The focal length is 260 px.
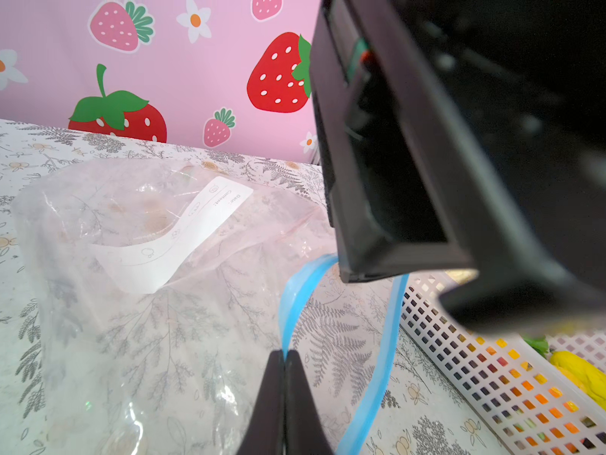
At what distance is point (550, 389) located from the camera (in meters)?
0.231

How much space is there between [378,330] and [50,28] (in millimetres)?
636

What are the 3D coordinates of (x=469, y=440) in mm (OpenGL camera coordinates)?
(160, -194, -265)

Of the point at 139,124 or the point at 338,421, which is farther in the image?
the point at 139,124

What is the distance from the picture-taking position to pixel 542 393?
0.234 meters

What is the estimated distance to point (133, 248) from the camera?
0.889 ft

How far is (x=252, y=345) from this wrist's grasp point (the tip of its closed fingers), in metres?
0.165

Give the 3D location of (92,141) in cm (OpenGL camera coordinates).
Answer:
(-34.8, 13.2, -39.3)

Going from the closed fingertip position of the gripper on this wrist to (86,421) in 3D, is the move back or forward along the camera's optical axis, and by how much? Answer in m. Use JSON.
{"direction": "forward", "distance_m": 0.062}

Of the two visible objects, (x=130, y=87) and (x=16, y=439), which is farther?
(x=130, y=87)

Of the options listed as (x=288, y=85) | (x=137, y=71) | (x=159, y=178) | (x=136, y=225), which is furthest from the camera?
(x=288, y=85)

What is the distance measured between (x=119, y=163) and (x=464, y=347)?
507 mm

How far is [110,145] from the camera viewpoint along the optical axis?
40.6 cm

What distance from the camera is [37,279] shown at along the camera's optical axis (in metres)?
0.206

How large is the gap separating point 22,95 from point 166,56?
24.1 cm

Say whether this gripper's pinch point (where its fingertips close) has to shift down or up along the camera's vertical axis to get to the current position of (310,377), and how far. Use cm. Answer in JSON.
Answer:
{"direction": "down", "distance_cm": 8.4}

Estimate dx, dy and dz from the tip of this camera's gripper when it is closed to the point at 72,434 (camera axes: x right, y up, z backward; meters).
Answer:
(-0.135, -0.072, -0.055)

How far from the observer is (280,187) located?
21.06 inches

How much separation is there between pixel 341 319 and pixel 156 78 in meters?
0.526

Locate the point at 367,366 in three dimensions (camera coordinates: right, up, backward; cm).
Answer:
(6.7, -13.8, -28.1)

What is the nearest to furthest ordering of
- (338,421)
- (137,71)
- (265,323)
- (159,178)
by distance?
(338,421) → (265,323) → (159,178) → (137,71)

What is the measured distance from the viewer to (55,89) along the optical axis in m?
0.404

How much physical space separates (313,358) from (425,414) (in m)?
0.122

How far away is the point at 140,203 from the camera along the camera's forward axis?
1.087 feet

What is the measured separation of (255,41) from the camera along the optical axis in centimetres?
53.0

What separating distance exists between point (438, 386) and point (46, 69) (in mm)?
710

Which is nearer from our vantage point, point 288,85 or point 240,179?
point 240,179
